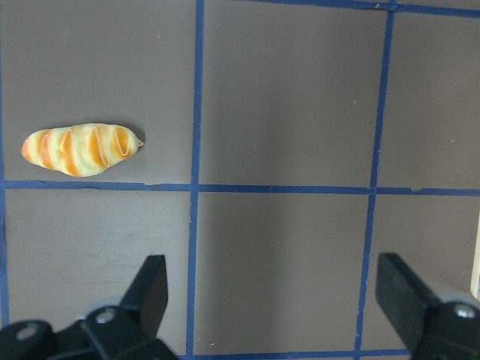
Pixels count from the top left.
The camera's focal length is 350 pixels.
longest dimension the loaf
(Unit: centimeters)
Judging from the image, the loaf is about 13.5 centimeters long.
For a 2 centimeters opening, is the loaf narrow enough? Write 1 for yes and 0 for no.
0
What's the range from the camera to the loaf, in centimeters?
From where the picture was taken, the loaf is about 40.1 centimeters away.
